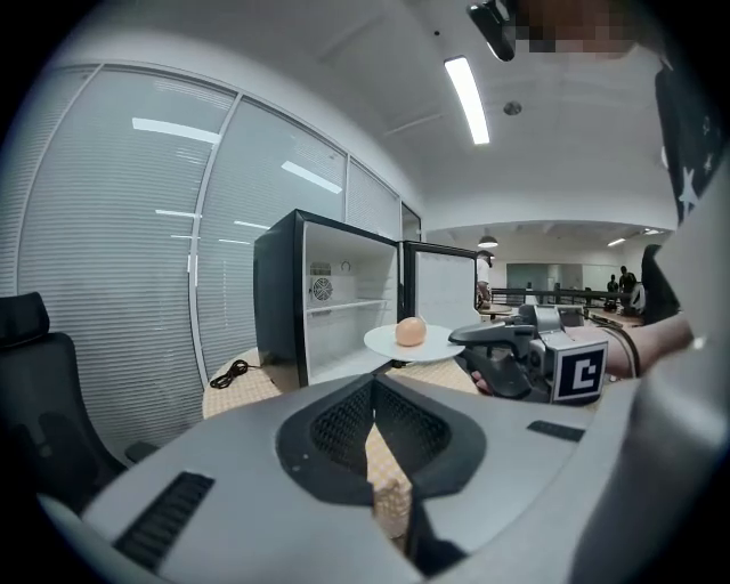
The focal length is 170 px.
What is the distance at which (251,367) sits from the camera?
1.892ft

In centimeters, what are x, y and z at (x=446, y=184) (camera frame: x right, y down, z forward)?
(148.8, -200.6, 274.5)

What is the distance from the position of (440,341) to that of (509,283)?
4179 mm

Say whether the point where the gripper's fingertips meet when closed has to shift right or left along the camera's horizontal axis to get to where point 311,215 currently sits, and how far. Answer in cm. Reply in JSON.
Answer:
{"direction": "left", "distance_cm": 13.0}

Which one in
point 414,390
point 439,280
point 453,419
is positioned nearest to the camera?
point 453,419

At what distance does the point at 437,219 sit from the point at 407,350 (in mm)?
3373

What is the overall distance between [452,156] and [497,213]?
1.36 m

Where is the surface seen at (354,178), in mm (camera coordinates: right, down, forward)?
(-127, -1153, 1569)

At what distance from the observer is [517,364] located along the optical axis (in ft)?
0.54

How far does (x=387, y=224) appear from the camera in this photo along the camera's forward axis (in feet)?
6.86

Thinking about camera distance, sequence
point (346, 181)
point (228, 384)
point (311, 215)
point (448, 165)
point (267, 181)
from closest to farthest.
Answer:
point (311, 215)
point (228, 384)
point (267, 181)
point (346, 181)
point (448, 165)

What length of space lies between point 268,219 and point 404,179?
7.613ft

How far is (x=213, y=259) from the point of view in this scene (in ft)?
2.40

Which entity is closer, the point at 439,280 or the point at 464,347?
the point at 464,347

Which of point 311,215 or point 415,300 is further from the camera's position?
point 415,300

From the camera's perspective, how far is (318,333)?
62.3cm

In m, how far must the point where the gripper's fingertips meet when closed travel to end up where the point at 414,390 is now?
0.03

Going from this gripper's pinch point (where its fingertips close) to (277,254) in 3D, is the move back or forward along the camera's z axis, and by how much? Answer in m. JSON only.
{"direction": "forward", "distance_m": 0.274}

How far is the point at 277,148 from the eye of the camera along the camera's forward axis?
93.5 cm

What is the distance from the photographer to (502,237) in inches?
121.42

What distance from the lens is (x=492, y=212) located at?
238.7cm

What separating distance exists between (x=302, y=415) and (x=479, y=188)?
11.790ft

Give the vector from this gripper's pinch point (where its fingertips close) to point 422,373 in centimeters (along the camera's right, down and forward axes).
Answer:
(19.8, 25.1, 47.6)

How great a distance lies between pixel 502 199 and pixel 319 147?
2.87 meters

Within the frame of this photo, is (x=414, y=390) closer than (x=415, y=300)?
Yes

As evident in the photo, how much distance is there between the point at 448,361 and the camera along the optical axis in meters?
0.68

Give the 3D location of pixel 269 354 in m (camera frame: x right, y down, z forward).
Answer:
(-0.298, 0.193, 0.473)
